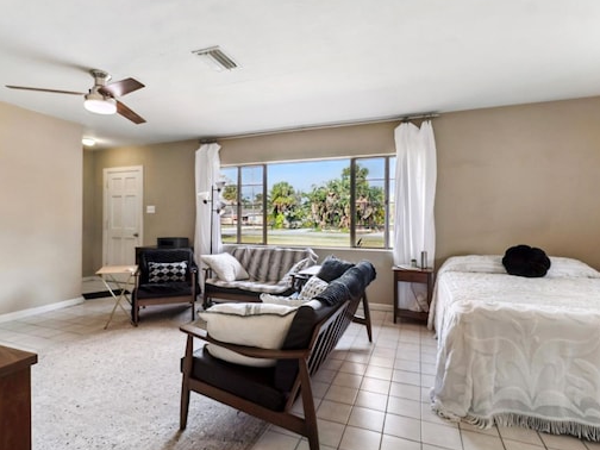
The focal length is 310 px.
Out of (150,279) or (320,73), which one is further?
(150,279)

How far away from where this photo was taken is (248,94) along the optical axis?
11.2ft

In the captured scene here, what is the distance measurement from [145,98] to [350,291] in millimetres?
3157

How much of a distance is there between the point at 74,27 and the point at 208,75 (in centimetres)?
106

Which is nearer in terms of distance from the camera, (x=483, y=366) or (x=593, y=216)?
(x=483, y=366)

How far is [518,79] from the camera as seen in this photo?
2983 mm

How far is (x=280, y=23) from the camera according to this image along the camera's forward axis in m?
2.17

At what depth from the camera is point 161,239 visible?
16.3 ft

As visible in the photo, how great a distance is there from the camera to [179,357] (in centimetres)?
286

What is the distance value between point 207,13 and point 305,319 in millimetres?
2078

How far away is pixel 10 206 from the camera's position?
3.86m

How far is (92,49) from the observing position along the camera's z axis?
2.49m

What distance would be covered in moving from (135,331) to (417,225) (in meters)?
3.61

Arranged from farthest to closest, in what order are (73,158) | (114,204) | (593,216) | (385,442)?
(114,204) > (73,158) > (593,216) > (385,442)

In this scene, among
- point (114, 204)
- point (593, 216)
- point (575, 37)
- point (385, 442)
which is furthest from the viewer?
point (114, 204)

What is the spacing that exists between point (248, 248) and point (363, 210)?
1811 millimetres

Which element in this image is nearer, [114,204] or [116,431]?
[116,431]

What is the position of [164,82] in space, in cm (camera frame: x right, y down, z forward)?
(-137, -145, 312)

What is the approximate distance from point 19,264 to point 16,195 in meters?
0.88

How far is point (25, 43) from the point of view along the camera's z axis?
243 cm

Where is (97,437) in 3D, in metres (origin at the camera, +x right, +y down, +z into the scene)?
(-1.19, 1.25, 1.84)

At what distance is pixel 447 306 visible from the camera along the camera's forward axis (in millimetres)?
2462

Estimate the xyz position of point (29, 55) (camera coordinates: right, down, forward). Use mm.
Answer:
(-2283, -1433, 2600)
